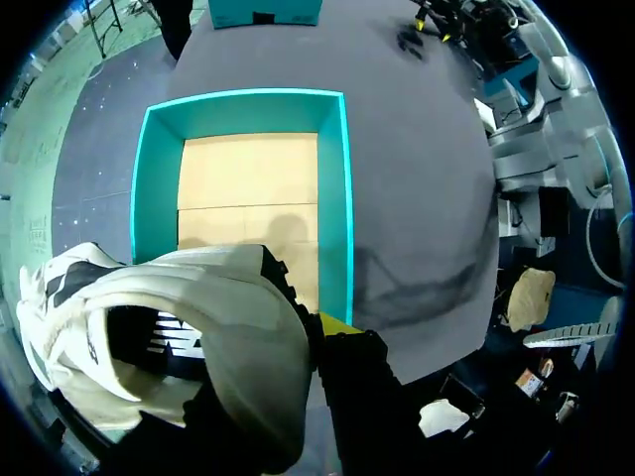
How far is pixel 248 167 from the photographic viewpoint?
1.180ft

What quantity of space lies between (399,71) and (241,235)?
602 millimetres

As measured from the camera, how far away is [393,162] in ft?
1.365

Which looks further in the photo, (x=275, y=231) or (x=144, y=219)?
(x=275, y=231)

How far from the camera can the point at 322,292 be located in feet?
1.194

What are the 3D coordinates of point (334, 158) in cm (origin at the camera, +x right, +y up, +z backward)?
(3.5, 11.3, -28.3)

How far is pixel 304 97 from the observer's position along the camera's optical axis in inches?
9.94

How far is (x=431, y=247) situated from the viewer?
43.9 centimetres

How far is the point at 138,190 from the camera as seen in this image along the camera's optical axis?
0.216m

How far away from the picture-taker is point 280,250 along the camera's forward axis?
1.236 ft

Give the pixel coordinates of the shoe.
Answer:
[189, 307]

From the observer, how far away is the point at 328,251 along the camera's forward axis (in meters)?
0.324

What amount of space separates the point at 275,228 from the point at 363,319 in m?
0.265

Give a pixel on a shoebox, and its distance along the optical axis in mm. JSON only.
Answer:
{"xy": [333, 198], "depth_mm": 295}

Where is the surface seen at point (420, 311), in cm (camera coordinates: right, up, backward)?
(27.1, -18.4, -44.2)

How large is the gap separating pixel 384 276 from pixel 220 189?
36.8 cm

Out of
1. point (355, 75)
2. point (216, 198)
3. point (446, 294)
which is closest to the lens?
point (216, 198)

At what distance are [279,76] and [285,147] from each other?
0.191 m

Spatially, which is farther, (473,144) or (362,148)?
(473,144)
